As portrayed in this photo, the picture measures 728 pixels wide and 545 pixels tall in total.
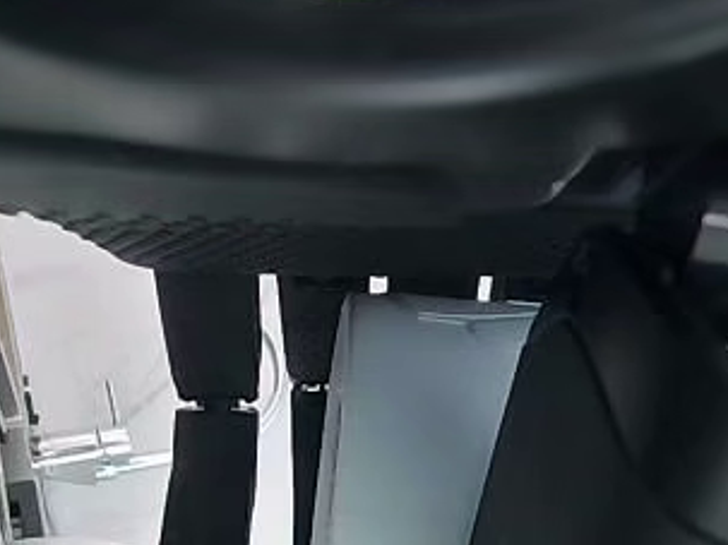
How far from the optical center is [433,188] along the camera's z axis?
0.063 m

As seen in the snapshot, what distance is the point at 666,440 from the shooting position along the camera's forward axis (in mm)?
57

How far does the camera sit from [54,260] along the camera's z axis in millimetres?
1056

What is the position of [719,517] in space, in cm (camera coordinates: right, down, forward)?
(2.9, 2.0, 5.5)

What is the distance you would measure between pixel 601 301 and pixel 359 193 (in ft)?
0.078

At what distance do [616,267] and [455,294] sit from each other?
4.2cm

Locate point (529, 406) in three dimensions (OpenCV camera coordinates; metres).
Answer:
(0.017, 0.014, 0.074)

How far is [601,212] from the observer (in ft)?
0.230

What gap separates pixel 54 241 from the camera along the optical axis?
107.8 centimetres

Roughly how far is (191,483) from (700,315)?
101 mm

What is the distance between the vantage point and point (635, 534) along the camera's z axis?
0.059 meters

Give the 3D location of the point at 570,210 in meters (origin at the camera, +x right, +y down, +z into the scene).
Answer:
(0.020, -0.006, 0.071)

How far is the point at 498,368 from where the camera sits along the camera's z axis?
0.099m

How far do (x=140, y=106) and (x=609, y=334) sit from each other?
43mm

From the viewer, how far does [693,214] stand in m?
0.061

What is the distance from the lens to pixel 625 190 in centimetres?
6.9

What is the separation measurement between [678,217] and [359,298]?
5.2 centimetres

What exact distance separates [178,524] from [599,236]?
0.094m
